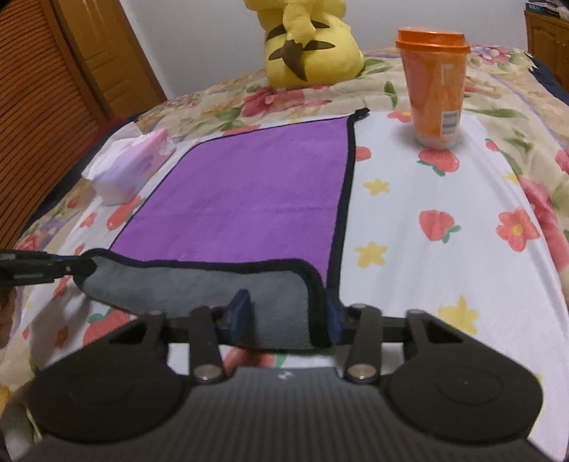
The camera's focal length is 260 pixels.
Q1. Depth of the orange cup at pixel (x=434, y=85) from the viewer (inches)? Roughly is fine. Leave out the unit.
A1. 8

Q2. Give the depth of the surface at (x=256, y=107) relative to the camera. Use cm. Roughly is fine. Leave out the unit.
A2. 55

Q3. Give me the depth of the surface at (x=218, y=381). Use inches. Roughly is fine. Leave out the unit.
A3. 2

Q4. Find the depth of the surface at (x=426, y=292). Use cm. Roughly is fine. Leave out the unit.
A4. 16

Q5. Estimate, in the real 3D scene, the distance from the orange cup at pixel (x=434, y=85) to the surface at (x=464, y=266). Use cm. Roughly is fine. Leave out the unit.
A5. 18

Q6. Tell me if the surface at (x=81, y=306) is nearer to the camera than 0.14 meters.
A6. No

